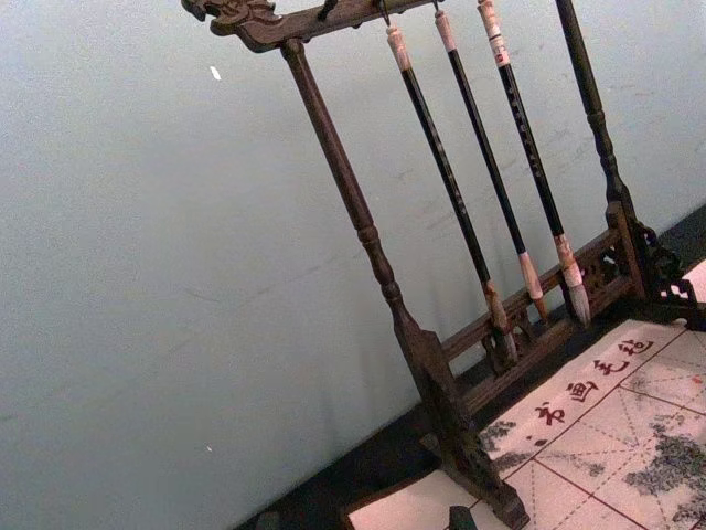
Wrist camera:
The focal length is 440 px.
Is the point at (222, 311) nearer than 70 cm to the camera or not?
Yes

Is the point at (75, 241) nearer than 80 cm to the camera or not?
Yes

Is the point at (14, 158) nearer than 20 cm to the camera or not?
No

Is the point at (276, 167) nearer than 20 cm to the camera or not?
No

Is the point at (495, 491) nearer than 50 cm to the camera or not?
Yes

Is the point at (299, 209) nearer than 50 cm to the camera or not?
Yes

